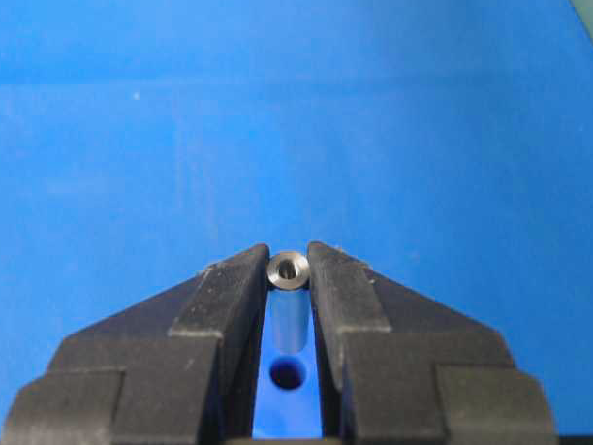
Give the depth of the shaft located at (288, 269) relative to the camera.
about 144 mm
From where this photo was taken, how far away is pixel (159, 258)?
about 289 mm
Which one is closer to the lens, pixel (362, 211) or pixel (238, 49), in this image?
pixel (362, 211)
